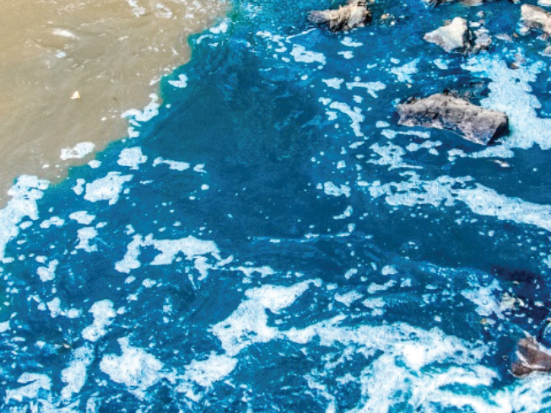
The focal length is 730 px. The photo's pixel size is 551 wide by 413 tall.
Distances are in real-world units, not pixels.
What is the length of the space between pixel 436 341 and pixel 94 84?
3.17 m

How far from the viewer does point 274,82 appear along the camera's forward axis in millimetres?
5070

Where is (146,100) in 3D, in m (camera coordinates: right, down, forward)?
(-0.90, -0.76, 5.11)

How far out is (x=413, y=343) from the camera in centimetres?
342

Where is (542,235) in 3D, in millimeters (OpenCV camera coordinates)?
(1410, 146, 3754)

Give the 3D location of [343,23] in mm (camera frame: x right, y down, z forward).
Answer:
(522, -1406, 5408)

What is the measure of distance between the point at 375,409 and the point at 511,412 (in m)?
0.57

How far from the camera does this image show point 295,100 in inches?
192

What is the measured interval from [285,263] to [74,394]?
1.20m

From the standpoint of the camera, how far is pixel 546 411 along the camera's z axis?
306 centimetres

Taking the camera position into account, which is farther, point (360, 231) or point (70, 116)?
point (70, 116)

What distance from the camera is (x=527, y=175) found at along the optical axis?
4095 mm

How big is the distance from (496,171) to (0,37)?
3964mm

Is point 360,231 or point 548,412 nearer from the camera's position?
point 548,412

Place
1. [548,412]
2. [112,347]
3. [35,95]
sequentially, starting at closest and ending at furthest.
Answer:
[548,412]
[112,347]
[35,95]

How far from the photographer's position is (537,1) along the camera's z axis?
5.40 metres

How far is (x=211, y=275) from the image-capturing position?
154 inches

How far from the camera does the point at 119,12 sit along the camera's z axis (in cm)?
595

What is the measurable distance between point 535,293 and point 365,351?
2.89 ft

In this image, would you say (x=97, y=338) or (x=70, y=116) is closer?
(x=97, y=338)

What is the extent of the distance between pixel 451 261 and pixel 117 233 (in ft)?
6.15

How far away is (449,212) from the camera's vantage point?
13.1ft

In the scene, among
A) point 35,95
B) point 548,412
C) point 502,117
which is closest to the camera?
point 548,412
